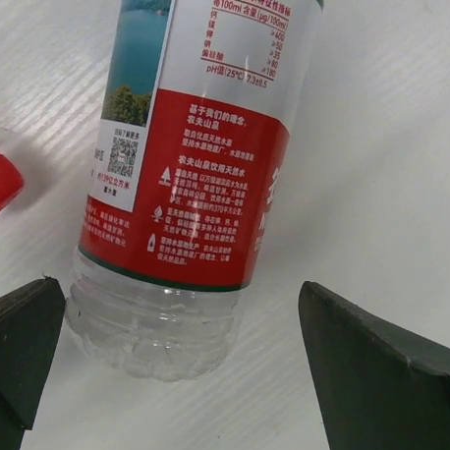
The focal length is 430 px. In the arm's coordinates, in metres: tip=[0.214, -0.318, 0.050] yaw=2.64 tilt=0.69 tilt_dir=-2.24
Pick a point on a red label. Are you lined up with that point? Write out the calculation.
Red label: at (193, 177)
Where the gripper would land, going straight down: (178, 287)
Error right in the picture ≈ 0.001 m
Error up in the picture ≈ 0.039 m
Picture right, in the arm's axes = (cos(yaw), sin(yaw)) = (cos(2.64), sin(2.64)) = (-0.877, 0.481)
Picture up, in the arm's axes = (-sin(yaw), cos(yaw)) = (-0.481, -0.877)
Move = error right × picture right + error up × picture up = 0.001 × (-0.877, 0.481) + 0.039 × (-0.481, -0.877) = (-0.020, -0.034) m
Goal = tip + move = (0.214, -0.318) + (-0.020, -0.034) = (0.194, -0.352) m
Length of the move = √((-0.020)² + (-0.034)²) = 0.039 m
Lined up (within 0.02 m)? 0.039 ≥ 0.02, so no
